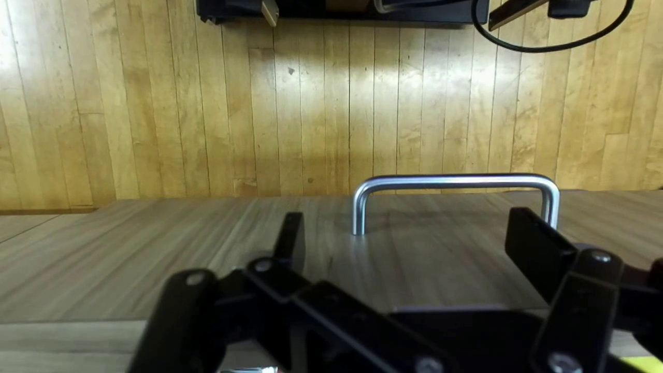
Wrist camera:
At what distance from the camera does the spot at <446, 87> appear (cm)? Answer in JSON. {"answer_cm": 86.2}
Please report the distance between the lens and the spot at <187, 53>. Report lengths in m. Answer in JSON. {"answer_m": 0.839}
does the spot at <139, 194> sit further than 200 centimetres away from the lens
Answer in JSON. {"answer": false}
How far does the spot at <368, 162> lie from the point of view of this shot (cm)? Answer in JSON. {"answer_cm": 89.8}
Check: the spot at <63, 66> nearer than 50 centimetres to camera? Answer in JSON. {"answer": false}
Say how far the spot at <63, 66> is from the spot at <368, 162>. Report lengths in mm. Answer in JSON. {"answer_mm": 717}
